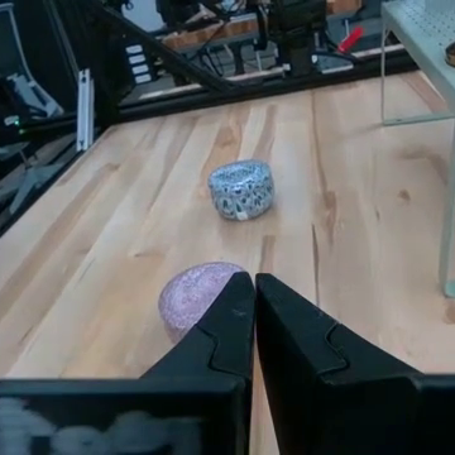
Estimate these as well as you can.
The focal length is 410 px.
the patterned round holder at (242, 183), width A gripper closing on the patterned round holder at (242, 183) needs an opening of about 57 millimeters.
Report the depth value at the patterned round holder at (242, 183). Along the camera's viewing axis, the patterned round holder at (242, 183) is 372 millimeters out.
